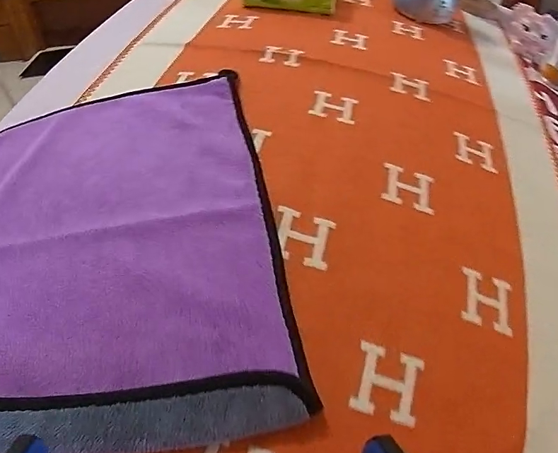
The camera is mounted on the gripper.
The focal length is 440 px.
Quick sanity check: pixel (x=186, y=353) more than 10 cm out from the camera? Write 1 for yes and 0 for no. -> 1
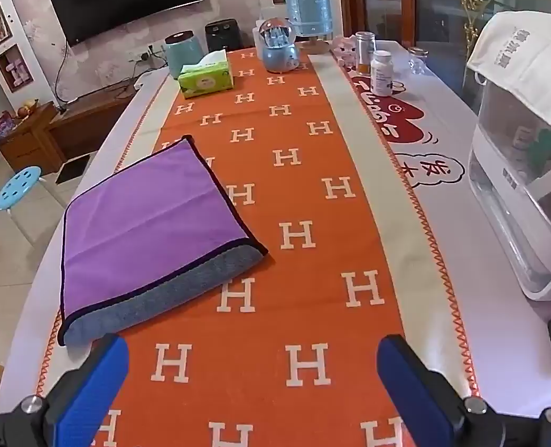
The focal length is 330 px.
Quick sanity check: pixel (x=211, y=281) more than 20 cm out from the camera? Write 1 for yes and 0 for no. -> 1
